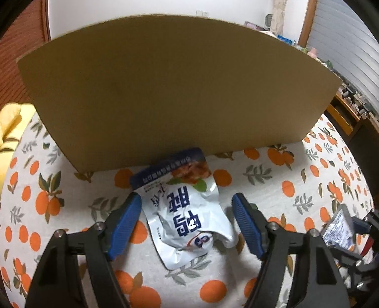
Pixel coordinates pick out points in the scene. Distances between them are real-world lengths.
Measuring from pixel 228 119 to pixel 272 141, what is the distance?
9.0 centimetres

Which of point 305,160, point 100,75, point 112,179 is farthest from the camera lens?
point 305,160

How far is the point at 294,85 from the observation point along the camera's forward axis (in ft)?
0.318

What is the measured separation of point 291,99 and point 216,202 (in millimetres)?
114

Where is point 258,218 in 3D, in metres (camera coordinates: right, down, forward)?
(0.042, 0.039, 0.080)

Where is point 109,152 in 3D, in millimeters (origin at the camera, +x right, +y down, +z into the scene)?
(-66, -1, 114)

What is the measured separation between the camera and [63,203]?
10.4cm

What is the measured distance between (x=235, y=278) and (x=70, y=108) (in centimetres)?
16.9

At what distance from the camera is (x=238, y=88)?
0.093 m

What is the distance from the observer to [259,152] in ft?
0.559

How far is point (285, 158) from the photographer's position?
17.1cm

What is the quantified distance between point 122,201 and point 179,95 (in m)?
0.097

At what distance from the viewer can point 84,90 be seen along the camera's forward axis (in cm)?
6.5

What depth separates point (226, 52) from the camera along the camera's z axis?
2.68 inches

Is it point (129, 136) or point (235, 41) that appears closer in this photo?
point (235, 41)

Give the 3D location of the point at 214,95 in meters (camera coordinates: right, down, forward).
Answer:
(0.017, -0.038, 0.094)

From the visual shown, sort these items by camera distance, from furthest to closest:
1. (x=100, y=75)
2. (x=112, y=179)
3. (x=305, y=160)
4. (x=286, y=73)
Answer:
(x=305, y=160), (x=112, y=179), (x=286, y=73), (x=100, y=75)

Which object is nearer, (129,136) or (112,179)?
(129,136)

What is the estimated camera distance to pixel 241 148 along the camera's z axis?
16.5cm

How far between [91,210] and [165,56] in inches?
5.14

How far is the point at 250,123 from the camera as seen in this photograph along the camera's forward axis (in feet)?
0.424

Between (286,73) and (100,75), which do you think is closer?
(100,75)
